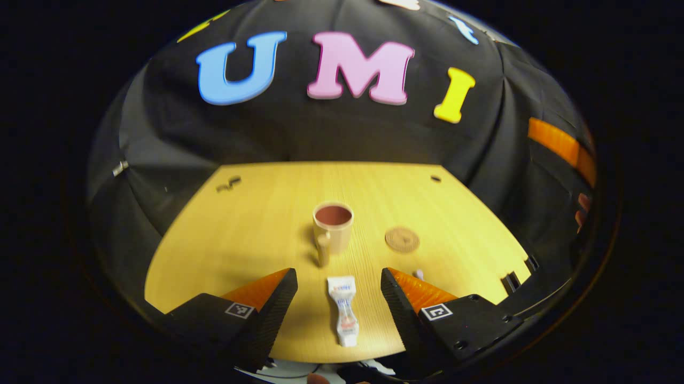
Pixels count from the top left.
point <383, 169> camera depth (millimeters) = 690
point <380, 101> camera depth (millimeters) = 484
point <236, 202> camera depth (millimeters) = 435
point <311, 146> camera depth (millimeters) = 591
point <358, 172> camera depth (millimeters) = 655
